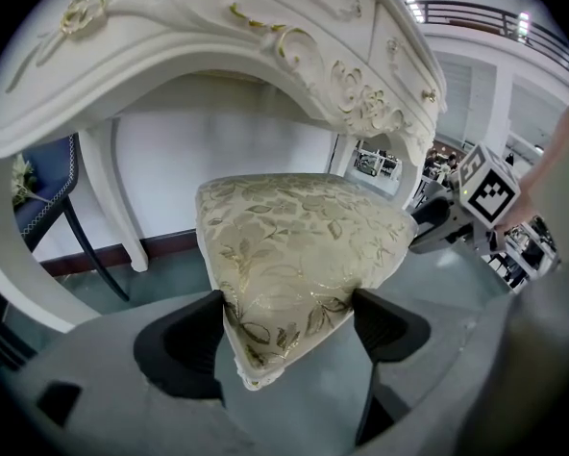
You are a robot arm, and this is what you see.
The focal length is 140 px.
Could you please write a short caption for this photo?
A gripper reaches for a floral-upholstered stool beneath an ornate white table.
Need the closer of the stool near (300,237) and the spot at pixel (396,195) to the camera.
the stool near (300,237)
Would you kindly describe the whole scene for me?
A wide-angle view shows a gripper's dark jaws at a cream stool with a floral pattern, under a white table with carved, gold-accented decoration. A dark blue chair with studded trim stands to the left, and a cube with a black-and-white marker is on the right. Behind them is a large indoor space with a grey-green floor and a railing high up.
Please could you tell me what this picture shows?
It shows a close view from a gripper of a cream, floral-patterned stool under a decorative white table in a large indoor space.
